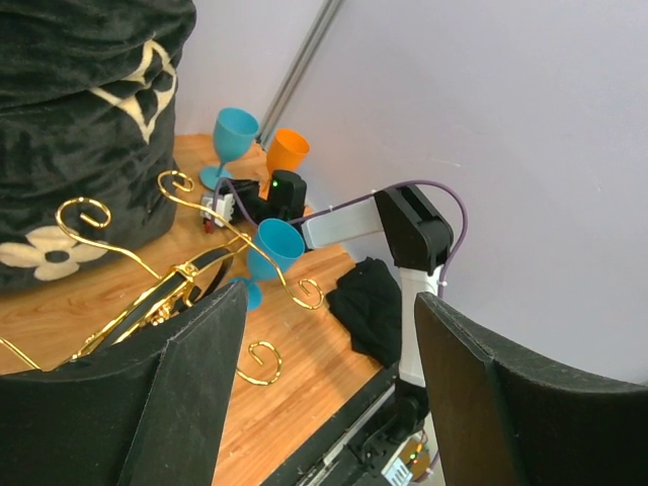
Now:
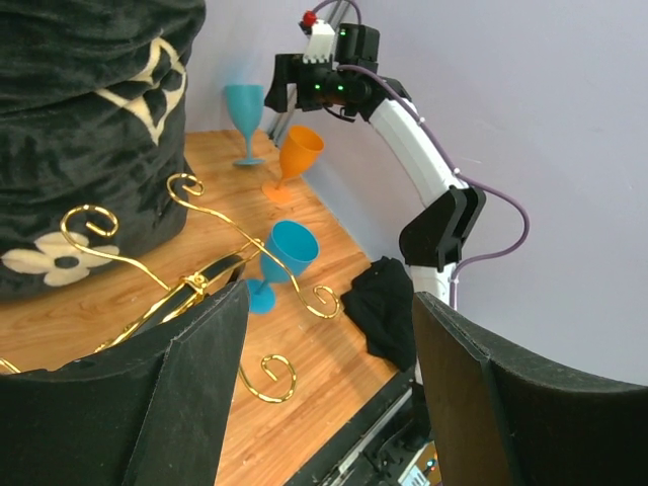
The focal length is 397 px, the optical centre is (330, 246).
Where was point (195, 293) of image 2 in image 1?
[186, 281]
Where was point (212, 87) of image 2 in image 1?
[200, 91]
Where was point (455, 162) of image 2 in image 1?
[435, 165]
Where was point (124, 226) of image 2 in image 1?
[114, 221]
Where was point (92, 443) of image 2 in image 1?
on the gripper
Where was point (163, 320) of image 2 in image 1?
[152, 308]
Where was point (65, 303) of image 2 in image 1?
[53, 298]
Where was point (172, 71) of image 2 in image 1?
[164, 72]
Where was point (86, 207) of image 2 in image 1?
[81, 199]
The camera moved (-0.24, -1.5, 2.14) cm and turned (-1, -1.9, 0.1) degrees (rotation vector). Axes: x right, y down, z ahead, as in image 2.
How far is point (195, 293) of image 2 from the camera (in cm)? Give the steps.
Same point in image 1: (186, 281)
Lens distortion: small
With the camera's turn undone = (186, 281) rotated by (1, 1.9, -0.1) degrees = (201, 274)
Parallax in y = 274 − 293 = -19 px
Pixels from centre = 274 − 246 = 28 px
Depth = (focal length × move down − pixels from centre × move ahead) / parallax = (397 × (-1.5) − 28 × 2.14) / (-19) = (-595.5 − 59.92) / (-19) = -655.42 / (-19) = 34.5 cm
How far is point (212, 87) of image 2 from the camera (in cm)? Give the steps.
Same point in image 1: (200, 91)
Lens distortion: small
With the camera's turn undone = (200, 91) rotated by (1, 1.9, -0.1) degrees = (213, 85)
Parallax in y = 85 − 87 = -2 px, too small to triangulate
Estimated depth ≈ 85.4 cm
